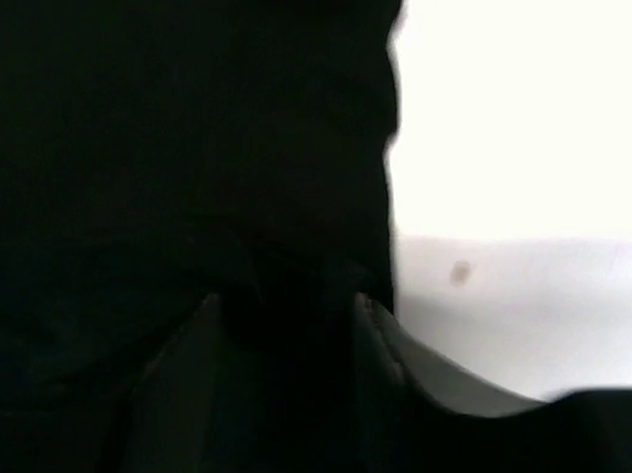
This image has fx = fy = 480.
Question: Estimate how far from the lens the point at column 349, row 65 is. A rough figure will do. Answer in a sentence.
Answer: It's 19 cm away.

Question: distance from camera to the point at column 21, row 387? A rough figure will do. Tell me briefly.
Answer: About 21 cm.

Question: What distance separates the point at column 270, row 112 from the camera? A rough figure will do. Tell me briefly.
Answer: Around 19 cm.

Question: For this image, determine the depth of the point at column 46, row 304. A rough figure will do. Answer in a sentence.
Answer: That's 20 cm.

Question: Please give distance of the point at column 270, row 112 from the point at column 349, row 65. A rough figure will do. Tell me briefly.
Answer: Around 4 cm.

